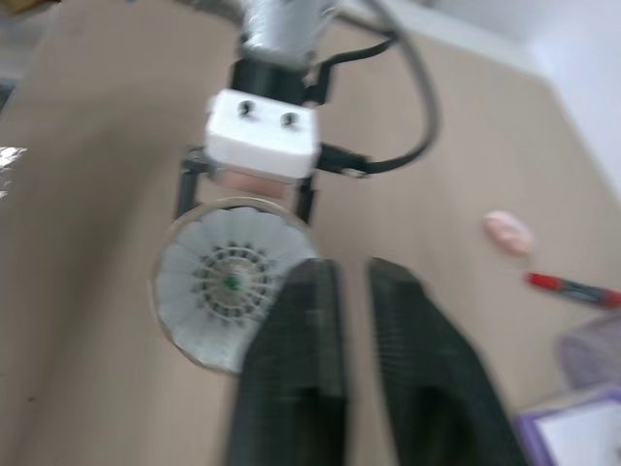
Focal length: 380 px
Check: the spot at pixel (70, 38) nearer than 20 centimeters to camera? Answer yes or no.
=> no
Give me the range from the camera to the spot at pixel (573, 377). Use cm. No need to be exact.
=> 35 centimeters
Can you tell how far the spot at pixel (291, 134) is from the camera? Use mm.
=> 157 millimeters
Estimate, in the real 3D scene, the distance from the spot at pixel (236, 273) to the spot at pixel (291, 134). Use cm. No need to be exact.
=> 6 centimeters
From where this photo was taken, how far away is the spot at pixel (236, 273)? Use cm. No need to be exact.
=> 15 centimeters
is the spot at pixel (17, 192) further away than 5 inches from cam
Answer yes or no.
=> yes
